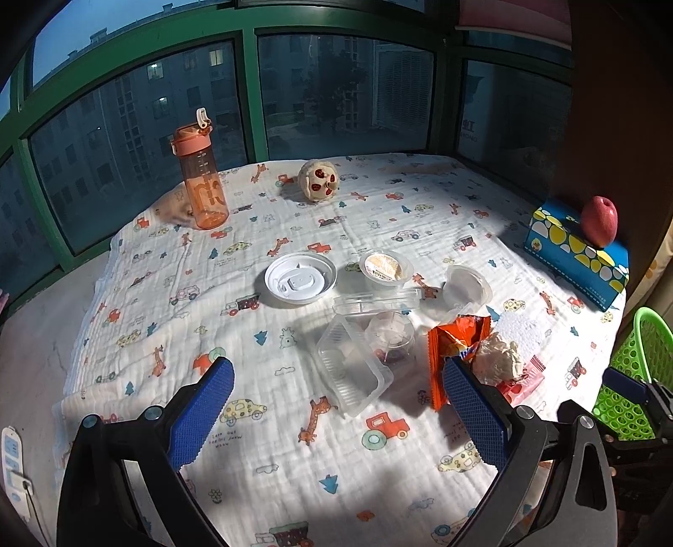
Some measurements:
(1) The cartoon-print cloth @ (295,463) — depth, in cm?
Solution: 18.8cm.
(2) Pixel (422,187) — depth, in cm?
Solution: 57.5cm.
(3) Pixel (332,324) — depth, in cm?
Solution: 25.4cm.
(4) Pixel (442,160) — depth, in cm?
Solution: 69.6cm.
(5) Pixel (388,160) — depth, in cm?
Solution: 67.7cm.
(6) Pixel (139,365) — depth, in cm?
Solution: 25.2cm.
